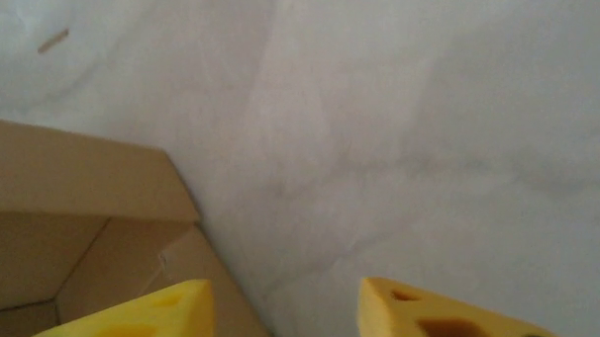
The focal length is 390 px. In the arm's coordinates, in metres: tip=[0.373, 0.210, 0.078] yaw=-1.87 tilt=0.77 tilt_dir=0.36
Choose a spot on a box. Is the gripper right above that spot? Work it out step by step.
Box: at (42, 271)
Spot straight below the gripper: (370, 262)
Gap right in the image ≈ -0.188 m
Gap up in the image ≈ -0.014 m
Image right, in the arm's axes = (cos(yaw), sin(yaw)) = (cos(-1.87), sin(-1.87)) = (-0.295, -0.956)
Image up, in the arm's axes = (-sin(yaw), cos(yaw)) = (0.956, -0.295)
Move = gap right · image right + gap up · image up = -0.188 · (-0.295, -0.956) + (-0.014) · (0.956, -0.295) = (0.042, 0.184) m
Goal = tip + move = (0.373, 0.210) + (0.042, 0.184) = (0.415, 0.394) m
Length of the move = √(0.042² + 0.184²) = 0.189 m
Lined up (within 0.02 m)? 0.189 ≥ 0.02, so no
